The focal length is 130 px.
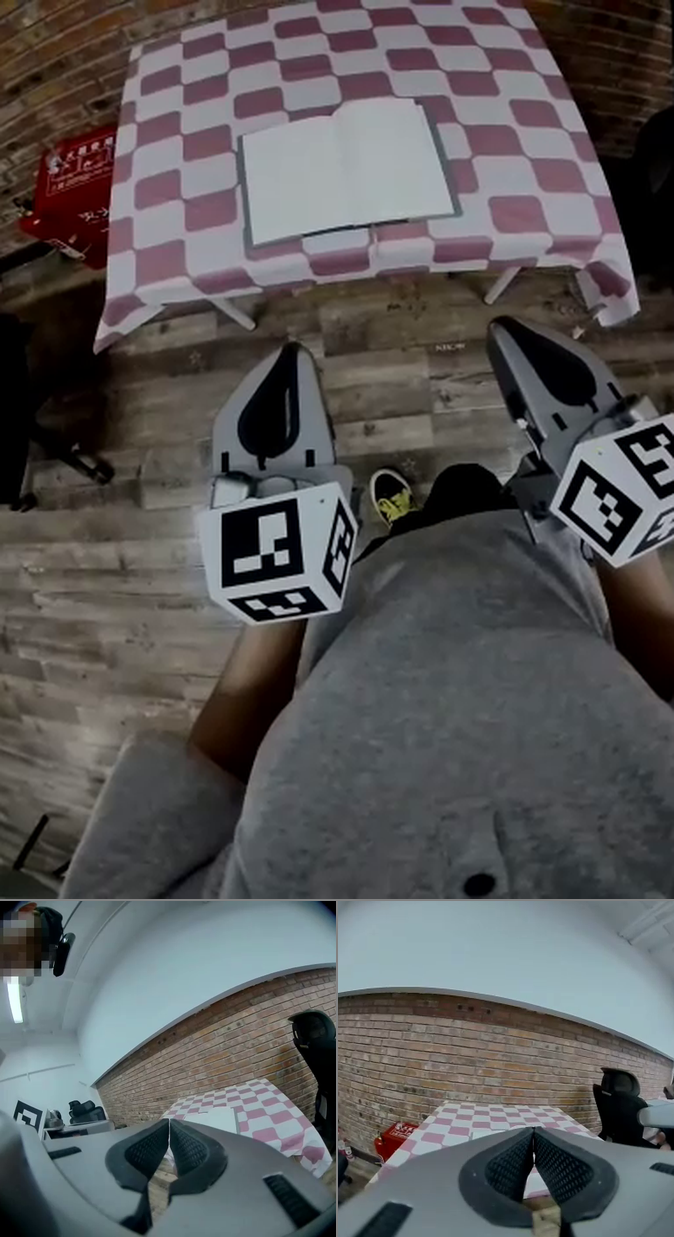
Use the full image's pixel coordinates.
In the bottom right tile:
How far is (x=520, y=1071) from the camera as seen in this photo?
2.924 ft

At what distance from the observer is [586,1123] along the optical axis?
99.6 cm

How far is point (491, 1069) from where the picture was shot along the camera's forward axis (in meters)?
0.870

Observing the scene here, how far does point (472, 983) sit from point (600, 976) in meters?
1.010

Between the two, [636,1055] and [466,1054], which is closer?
[466,1054]

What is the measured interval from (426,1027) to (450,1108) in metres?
0.533

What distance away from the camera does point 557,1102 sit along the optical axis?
0.942m

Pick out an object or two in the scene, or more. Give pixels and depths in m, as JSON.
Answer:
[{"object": "brick wall", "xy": [456, 1057], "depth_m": 0.840}]

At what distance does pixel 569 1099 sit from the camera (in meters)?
0.953

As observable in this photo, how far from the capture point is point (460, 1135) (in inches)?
19.38

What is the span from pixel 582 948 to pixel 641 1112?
131.0 cm

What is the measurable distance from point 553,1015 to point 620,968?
0.984 metres

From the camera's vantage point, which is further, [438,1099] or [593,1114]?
[593,1114]

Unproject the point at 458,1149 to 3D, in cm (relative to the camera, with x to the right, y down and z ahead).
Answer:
(-3.1, 4.9, 7.4)

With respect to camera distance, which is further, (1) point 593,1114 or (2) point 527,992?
(1) point 593,1114

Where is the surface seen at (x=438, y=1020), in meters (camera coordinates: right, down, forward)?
(-0.449, -0.314, 0.808)

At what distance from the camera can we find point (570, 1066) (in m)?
0.933

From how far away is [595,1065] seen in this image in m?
0.961
